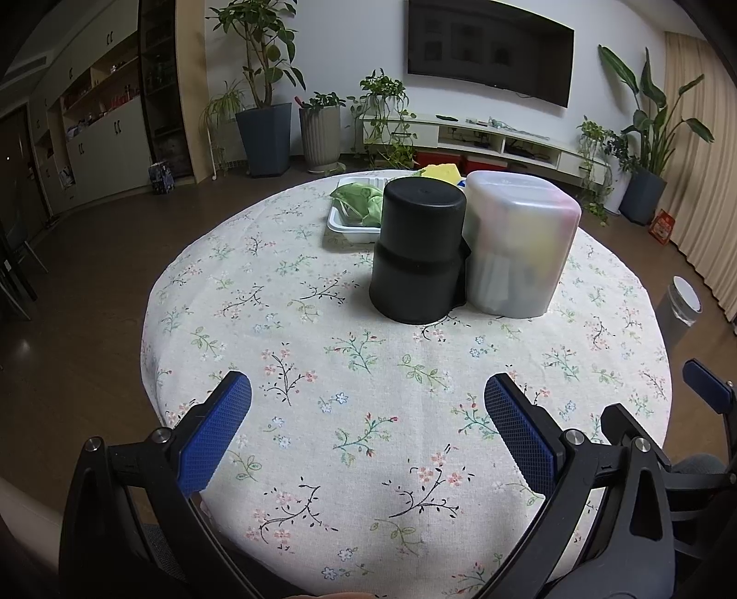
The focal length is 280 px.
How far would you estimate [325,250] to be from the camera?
1.129 feet

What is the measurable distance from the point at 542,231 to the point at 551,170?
7.532 feet

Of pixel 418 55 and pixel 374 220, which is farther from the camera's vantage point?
pixel 418 55

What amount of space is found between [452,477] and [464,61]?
2293 millimetres

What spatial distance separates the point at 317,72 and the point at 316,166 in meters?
0.750

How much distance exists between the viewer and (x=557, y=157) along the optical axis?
1595 millimetres

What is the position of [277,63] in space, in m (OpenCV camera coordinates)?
(-0.614, -1.599, 1.422)

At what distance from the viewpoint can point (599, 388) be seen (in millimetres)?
190

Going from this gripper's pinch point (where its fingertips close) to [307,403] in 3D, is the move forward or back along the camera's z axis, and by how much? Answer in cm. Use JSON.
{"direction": "forward", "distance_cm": 6.8}

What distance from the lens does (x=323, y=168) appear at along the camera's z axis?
71.56 inches

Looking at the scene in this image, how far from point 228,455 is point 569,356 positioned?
12.08 inches

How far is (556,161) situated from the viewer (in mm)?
1609

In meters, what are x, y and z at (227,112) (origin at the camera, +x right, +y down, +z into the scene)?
(-1.051, -1.383, 1.650)

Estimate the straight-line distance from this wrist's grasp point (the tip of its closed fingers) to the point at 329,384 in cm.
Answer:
9.2

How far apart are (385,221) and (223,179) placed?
2224 millimetres

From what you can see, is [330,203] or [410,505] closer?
[410,505]

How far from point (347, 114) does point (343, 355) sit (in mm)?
1991

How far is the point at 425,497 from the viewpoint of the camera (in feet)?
0.476

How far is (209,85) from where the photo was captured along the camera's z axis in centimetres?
162.0

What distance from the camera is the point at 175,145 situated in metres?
1.743

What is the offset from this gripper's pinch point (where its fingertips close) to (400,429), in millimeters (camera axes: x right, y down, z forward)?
(25, 60, 53)

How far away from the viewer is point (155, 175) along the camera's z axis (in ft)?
5.824

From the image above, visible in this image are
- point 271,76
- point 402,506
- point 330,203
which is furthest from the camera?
point 271,76

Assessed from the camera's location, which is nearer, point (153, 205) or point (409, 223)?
point (409, 223)

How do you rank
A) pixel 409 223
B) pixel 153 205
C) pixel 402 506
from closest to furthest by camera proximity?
pixel 402 506
pixel 409 223
pixel 153 205

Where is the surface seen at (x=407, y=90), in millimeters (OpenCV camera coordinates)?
(305, -1481, 1670)

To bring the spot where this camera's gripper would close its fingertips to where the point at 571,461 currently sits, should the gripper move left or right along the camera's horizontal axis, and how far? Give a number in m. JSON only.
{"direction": "right", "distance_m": 0.052}
